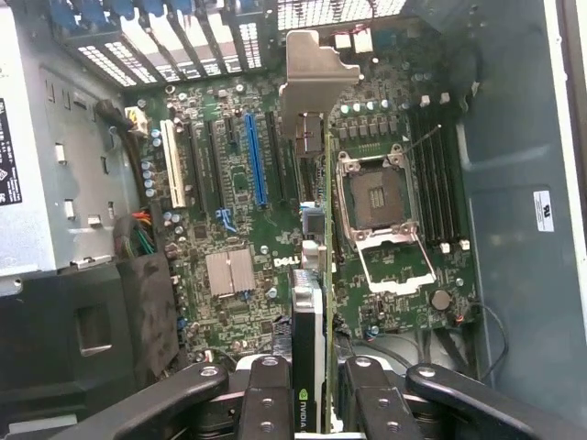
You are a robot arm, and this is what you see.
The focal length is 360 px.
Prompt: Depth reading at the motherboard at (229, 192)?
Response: ~14.5 inches

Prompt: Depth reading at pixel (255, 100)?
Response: ~14.4 inches

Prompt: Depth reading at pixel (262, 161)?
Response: ~14.4 inches

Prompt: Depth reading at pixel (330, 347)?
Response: ~5.1 inches

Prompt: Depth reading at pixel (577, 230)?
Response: ~8.8 inches

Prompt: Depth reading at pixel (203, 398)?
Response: ~3.6 inches

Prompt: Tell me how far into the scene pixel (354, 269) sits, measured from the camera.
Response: ~14.6 inches

